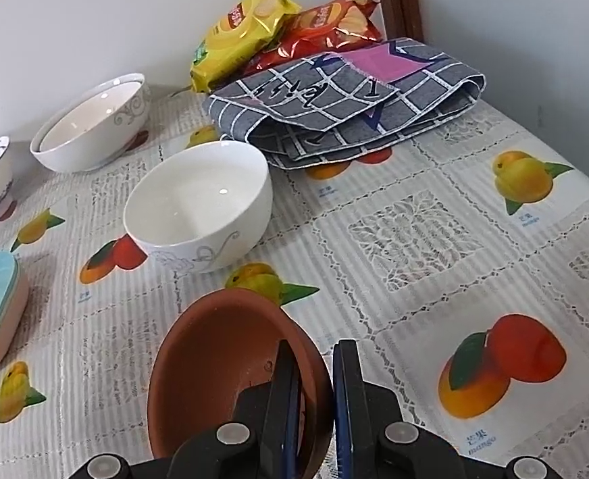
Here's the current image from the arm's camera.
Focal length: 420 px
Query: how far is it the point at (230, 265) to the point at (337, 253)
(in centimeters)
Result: 8.7
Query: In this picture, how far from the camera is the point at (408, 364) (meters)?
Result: 0.236
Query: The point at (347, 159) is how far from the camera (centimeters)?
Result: 37.4
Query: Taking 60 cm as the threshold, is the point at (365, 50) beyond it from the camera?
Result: no
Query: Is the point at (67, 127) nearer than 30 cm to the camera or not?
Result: no
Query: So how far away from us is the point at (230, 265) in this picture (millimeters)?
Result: 332
